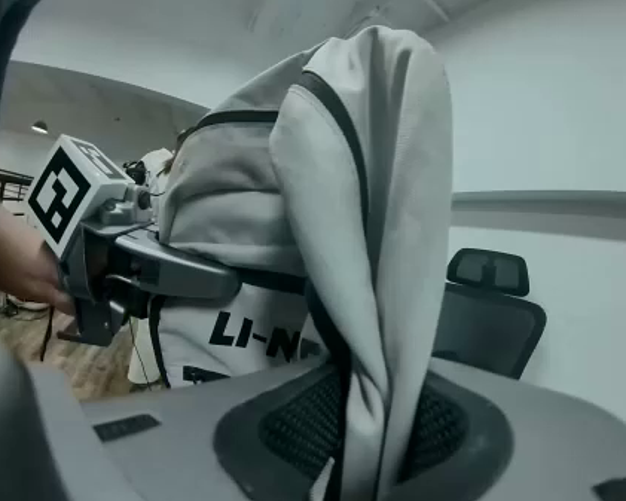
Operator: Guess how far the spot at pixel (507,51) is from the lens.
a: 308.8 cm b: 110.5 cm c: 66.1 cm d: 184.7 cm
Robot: c
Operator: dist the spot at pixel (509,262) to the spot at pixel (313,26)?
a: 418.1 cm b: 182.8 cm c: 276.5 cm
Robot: c
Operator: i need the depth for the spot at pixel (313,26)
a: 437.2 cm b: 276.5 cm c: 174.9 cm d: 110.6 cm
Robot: c
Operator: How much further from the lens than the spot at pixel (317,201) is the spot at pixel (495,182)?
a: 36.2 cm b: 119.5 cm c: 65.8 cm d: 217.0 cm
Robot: c
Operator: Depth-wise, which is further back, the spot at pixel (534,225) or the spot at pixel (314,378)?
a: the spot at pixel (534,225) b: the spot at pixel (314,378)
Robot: a
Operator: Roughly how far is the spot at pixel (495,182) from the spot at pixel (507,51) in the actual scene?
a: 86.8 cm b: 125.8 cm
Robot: a
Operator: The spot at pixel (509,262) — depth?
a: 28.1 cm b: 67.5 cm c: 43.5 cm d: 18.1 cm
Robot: b
